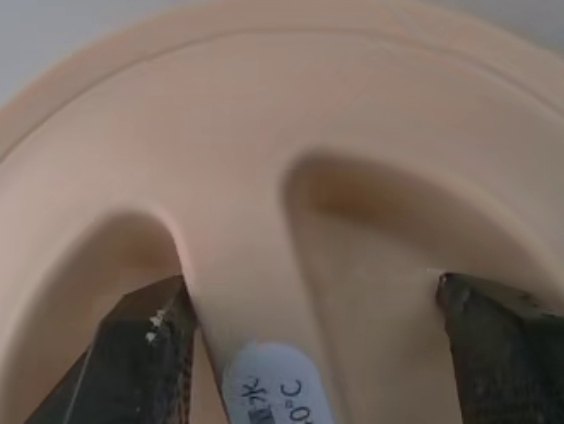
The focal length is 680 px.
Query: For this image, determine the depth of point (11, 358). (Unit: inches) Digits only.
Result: 3.6
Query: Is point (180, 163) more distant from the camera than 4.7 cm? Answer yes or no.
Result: Yes.
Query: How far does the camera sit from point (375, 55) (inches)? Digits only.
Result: 3.9
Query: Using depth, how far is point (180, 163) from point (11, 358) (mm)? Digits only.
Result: 36
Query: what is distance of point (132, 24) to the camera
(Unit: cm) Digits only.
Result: 10.9
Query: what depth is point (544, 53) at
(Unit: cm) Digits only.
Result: 10.2
